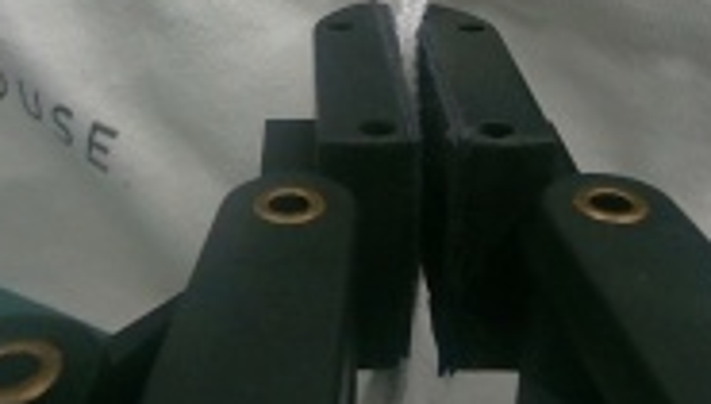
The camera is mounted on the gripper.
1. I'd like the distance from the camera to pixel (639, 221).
0.074 m.
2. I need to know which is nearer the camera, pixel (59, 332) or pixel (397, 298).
Pixel (59, 332).
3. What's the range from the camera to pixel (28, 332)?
0.065 m.
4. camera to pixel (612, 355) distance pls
0.064 m.
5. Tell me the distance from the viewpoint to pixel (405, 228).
0.086 m.
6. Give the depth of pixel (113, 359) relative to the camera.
0.067 m.
